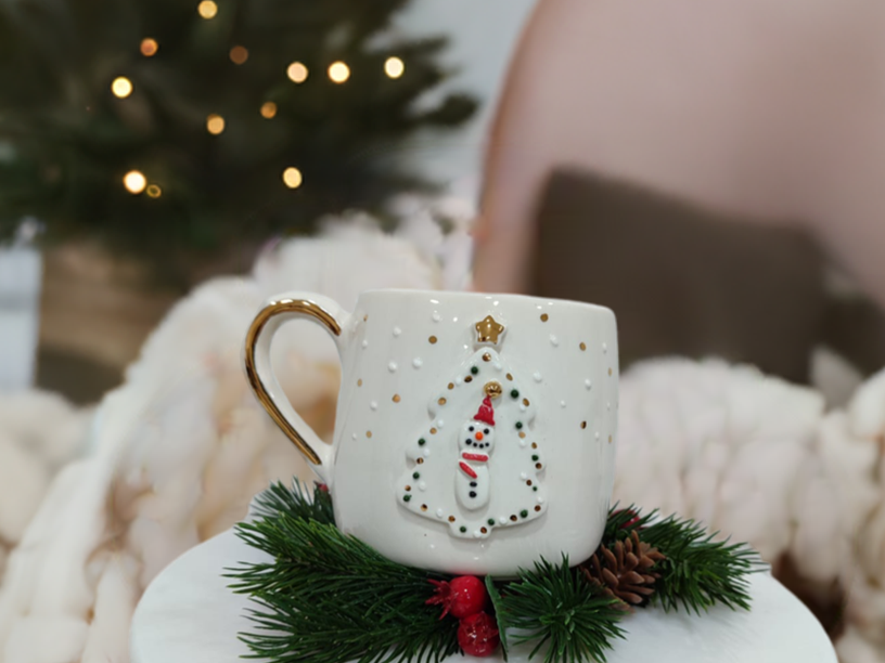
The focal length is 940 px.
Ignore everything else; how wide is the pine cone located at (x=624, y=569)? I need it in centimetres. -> 2.5 centimetres.
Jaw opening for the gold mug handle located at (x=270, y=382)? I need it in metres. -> 0.034 metres.
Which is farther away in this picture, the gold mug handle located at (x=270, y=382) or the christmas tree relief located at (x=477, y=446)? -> The gold mug handle.
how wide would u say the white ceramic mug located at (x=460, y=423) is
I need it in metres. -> 0.119 metres.
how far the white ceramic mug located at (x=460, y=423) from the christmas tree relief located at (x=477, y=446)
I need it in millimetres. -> 9 millimetres.
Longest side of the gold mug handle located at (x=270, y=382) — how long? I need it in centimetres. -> 6.9 centimetres.
